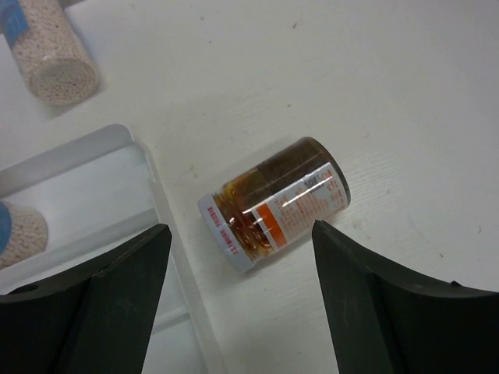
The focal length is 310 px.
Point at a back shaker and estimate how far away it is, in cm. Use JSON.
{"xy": [51, 54], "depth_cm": 25.5}
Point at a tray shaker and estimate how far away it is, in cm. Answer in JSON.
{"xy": [15, 234], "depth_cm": 23.1}
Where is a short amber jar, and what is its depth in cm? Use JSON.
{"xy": [273, 204], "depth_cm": 19.9}
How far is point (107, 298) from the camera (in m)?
0.09
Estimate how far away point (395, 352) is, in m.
0.07
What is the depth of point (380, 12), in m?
0.30
